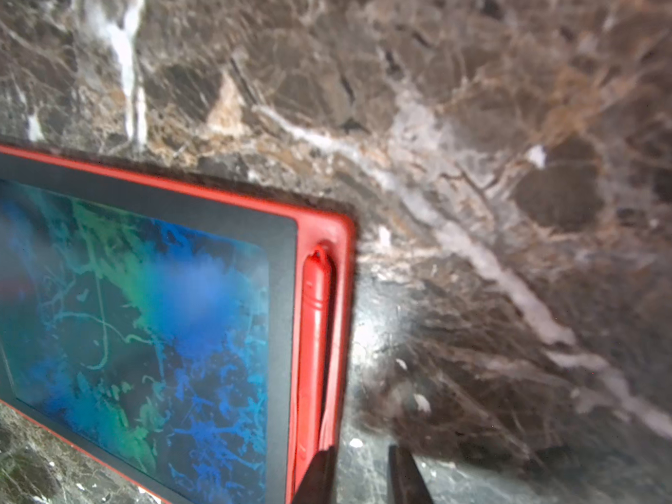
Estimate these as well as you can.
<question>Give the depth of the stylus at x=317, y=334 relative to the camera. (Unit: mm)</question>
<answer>Approx. 92 mm.</answer>
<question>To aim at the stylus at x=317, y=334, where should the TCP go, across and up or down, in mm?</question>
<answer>Left: 12 mm and up: 33 mm.</answer>
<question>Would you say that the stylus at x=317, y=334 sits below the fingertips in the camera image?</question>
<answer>No.</answer>
